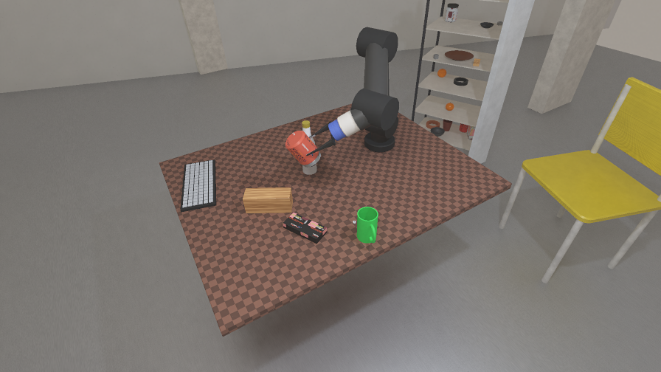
(1) Is the keyboard at column 198, row 186 farther from the camera than the jar at column 302, row 148, or is it the other way around?
Solution: the keyboard
(2) What's the depth to the box at column 305, row 227?
Solution: 4 feet
(3) From the viewpoint of this shot, is the mug at column 367, row 226 under 2 feet away? True or false?
Solution: false
(4) Find which of the point at column 193, row 173 and the point at column 286, row 190 lies farther from the camera.
Solution: the point at column 193, row 173
(5) Straight-line distance, the mug at column 367, row 226 to the jar at column 302, row 148?
Solution: 1 foot
